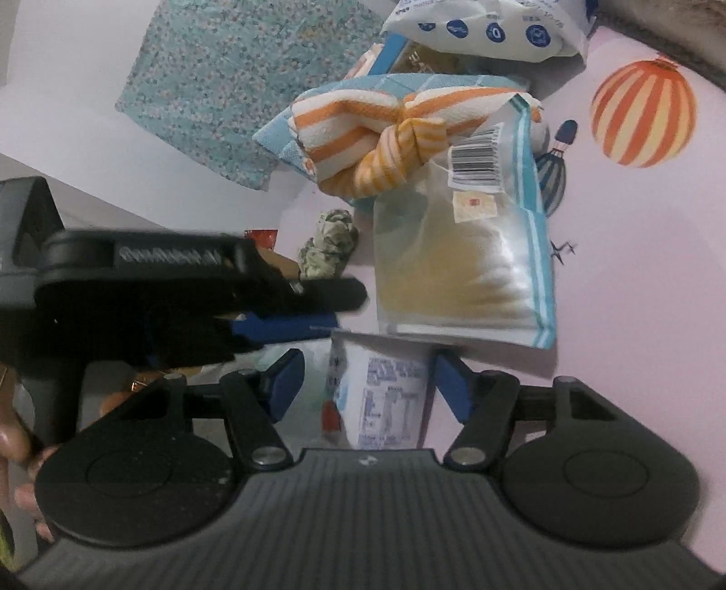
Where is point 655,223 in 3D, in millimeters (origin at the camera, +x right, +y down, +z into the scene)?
(114, -21, 97)

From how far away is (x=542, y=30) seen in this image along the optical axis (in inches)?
5.03

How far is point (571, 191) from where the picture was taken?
0.455 ft

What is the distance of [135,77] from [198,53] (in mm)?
434

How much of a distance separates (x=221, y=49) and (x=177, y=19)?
1.064 ft

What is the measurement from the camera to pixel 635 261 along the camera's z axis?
102mm

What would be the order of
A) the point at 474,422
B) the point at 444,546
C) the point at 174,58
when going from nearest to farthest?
the point at 444,546 < the point at 474,422 < the point at 174,58

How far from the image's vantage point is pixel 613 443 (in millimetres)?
50

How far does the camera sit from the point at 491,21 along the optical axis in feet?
0.473

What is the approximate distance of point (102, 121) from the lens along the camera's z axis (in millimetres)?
1444

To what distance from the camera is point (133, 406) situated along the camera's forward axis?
0.212ft

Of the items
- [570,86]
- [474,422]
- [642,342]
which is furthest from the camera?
[570,86]

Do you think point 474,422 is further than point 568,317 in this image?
No

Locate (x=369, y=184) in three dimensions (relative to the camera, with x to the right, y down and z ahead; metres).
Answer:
(0.002, -0.045, 0.161)

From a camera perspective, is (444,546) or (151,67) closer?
(444,546)

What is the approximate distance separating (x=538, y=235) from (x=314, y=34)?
1675mm

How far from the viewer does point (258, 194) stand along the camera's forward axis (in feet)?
6.391

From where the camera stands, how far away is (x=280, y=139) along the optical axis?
224 mm

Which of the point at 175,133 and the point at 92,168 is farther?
the point at 175,133

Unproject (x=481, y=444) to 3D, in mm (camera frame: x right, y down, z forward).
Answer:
(23, 34, 60)

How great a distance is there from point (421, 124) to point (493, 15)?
91 mm

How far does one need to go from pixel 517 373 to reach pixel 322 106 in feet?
0.490
